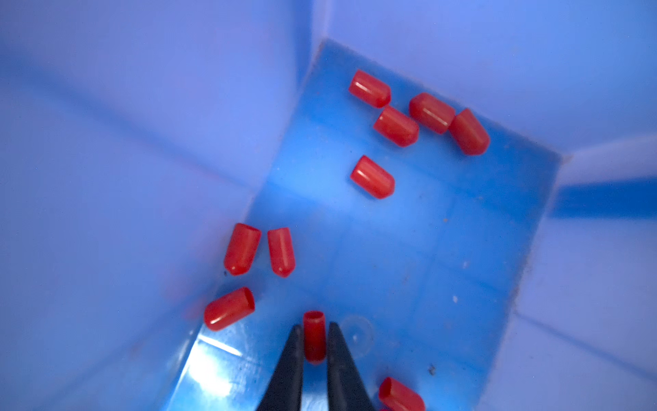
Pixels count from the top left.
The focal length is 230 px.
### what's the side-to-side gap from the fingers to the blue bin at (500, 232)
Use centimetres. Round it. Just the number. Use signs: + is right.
+8

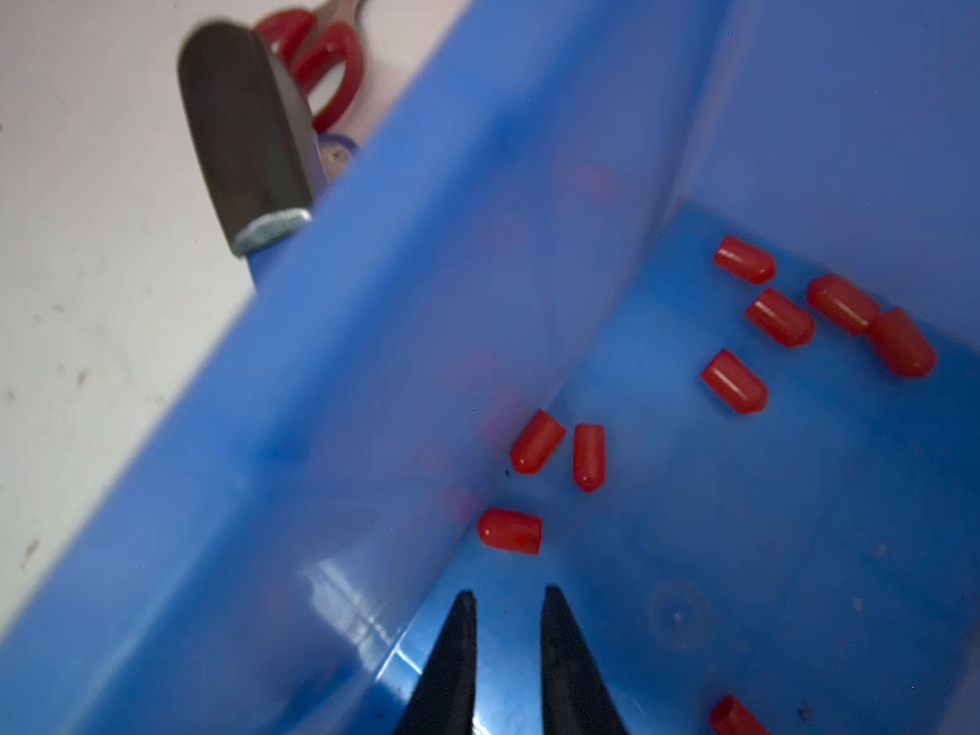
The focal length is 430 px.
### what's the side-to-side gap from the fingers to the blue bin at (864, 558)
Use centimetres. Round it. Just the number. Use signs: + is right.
+10

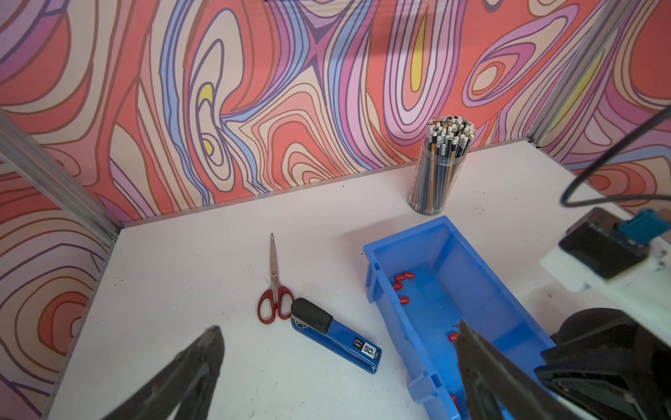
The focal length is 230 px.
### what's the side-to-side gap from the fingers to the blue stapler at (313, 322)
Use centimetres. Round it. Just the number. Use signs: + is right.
-3

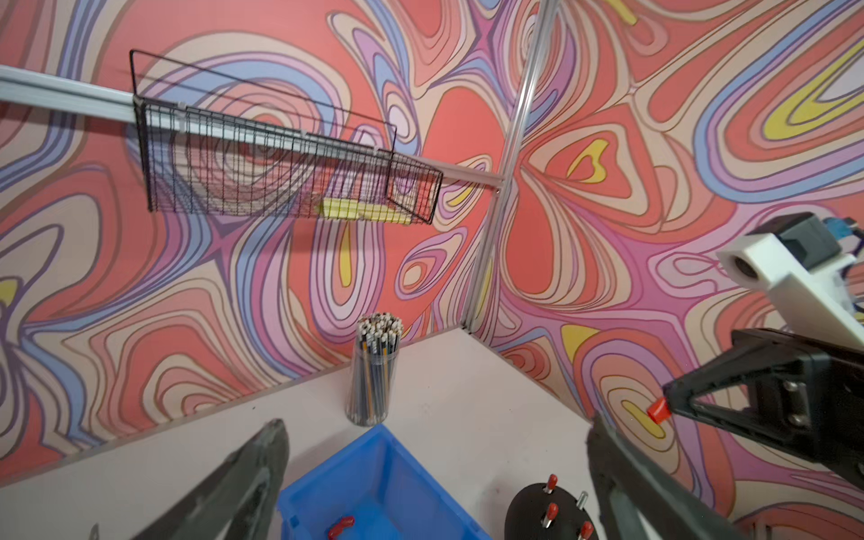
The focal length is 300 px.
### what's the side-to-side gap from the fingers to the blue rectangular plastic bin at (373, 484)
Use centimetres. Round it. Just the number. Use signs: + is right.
-9

